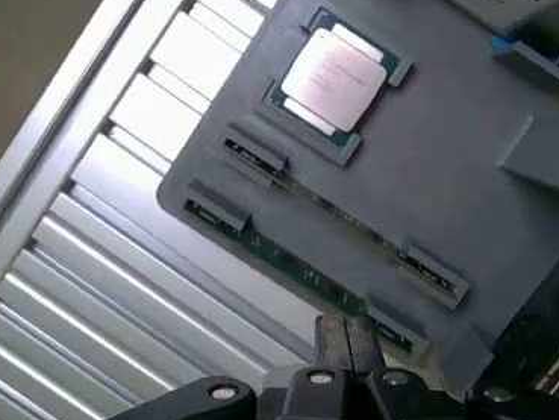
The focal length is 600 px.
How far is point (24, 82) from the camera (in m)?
1.137
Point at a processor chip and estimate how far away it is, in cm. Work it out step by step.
Location: (334, 76)
Edges: (300, 55), (370, 103)
Apparent size = √((370 − 300)² + (103 − 55)²) = 85 px
True size ≈ 4.2 cm
Distance = focal length × true size ÷ apparent size = 600 × 4.2 ÷ 85 = 29.6 cm
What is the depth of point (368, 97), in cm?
29.5
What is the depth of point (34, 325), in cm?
33.7
